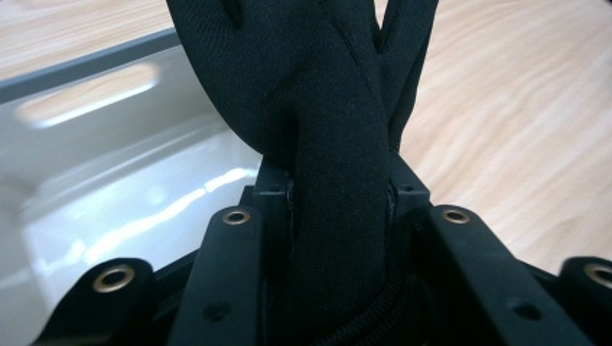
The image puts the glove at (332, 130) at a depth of eight centimetres.
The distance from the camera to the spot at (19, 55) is twenty-seven centimetres.
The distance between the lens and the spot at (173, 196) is twenty-four centimetres.
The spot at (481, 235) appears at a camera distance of seven centimetres.
